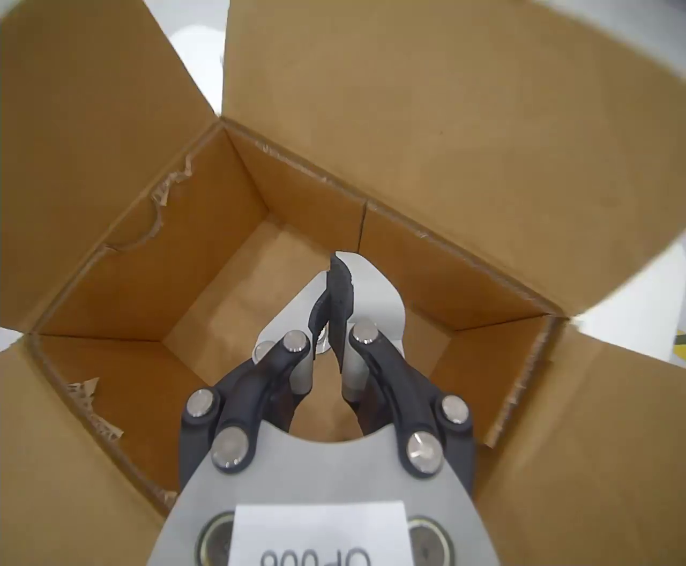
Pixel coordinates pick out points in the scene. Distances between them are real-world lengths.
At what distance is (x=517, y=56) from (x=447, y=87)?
0.033 meters

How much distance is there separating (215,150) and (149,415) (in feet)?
0.742

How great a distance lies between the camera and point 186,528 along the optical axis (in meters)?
0.046

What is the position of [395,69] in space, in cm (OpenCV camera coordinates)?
(3.7, -11.5, 13.6)

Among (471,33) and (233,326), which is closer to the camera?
(471,33)

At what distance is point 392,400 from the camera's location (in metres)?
0.071

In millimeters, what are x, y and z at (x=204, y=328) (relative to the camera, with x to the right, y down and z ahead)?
(-159, 67, 324)

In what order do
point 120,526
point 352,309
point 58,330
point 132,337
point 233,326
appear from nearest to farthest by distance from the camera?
point 352,309
point 120,526
point 58,330
point 132,337
point 233,326

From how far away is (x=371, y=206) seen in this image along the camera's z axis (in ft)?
0.602

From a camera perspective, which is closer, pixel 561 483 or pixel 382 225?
pixel 561 483

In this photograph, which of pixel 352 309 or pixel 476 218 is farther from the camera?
pixel 476 218

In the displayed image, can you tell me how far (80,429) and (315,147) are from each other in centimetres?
24.2

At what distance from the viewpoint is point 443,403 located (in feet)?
0.228

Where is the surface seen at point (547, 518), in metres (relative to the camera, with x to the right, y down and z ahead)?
(0.110, 0.121, 0.112)

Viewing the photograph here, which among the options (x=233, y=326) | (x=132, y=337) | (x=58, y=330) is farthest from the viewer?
(x=233, y=326)

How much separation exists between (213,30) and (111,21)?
501mm

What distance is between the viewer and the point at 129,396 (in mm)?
196

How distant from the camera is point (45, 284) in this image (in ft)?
0.577

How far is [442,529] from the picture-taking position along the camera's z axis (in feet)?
0.150

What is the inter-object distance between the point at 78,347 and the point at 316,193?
0.761 ft

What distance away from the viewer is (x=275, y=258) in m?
0.343

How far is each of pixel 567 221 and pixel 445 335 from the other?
200 millimetres

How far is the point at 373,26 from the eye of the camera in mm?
131
